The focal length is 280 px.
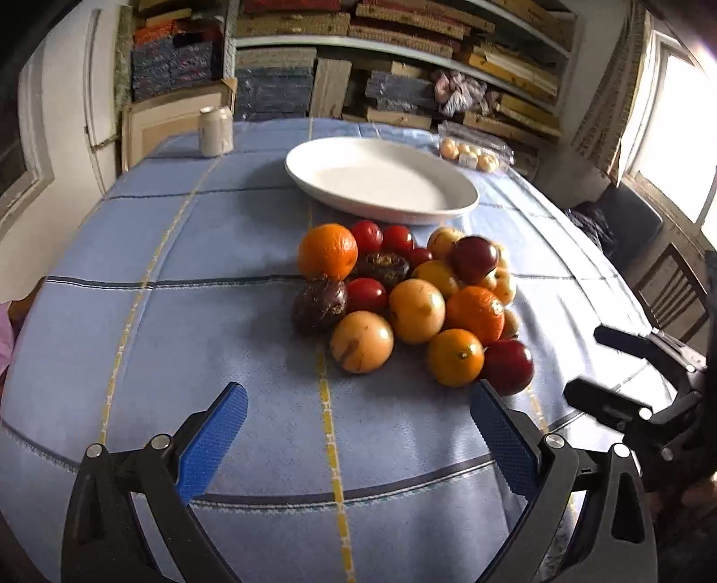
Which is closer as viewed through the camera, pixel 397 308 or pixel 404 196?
pixel 397 308

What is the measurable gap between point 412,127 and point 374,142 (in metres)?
1.095

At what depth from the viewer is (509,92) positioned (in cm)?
104.7

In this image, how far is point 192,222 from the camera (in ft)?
0.834

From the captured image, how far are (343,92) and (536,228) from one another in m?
1.246

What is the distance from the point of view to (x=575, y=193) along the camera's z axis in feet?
3.858

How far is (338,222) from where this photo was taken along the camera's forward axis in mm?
282

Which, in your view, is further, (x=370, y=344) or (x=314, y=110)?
(x=314, y=110)

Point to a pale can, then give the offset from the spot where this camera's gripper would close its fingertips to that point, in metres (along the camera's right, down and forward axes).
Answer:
[216,130], offset (-0.239, -0.326, 0.216)

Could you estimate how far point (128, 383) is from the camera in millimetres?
134

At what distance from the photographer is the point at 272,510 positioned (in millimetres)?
110

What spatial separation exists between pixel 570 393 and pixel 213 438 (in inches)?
6.28

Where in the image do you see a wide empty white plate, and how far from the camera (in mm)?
[381,179], 364 mm

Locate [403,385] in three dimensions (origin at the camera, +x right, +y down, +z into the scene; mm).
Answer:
(29, 52, 174)

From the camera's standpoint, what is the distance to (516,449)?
2.67 inches

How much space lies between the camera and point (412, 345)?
194 mm

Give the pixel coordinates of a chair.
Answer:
[672,287]

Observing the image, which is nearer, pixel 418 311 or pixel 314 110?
pixel 418 311

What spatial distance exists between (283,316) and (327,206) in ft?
0.527

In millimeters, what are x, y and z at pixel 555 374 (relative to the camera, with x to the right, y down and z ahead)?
(172, 61, 193)
